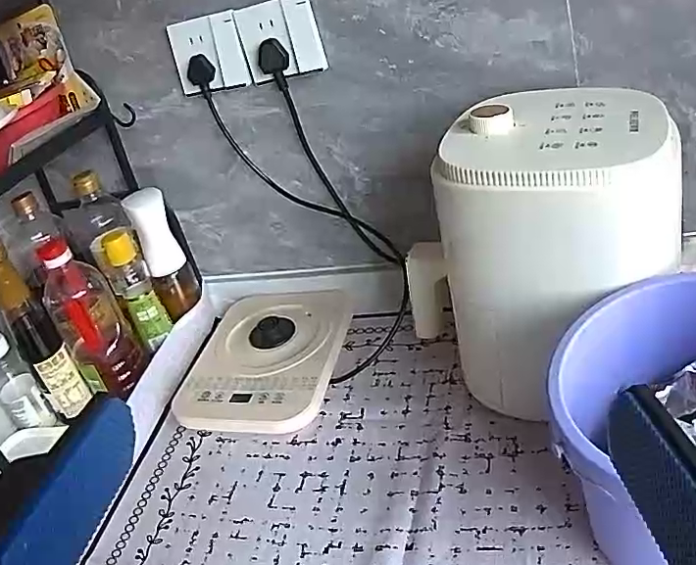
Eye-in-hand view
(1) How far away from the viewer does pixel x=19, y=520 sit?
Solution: 2.9 inches
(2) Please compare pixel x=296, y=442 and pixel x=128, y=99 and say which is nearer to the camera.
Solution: pixel x=296, y=442
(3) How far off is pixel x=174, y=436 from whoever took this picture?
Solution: 25.0 inches
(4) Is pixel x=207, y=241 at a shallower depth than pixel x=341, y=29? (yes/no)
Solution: no
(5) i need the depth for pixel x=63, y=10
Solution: 24.8 inches
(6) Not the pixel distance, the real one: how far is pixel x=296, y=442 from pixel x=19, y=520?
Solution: 20.9 inches
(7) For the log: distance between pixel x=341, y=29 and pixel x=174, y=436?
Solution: 18.6 inches
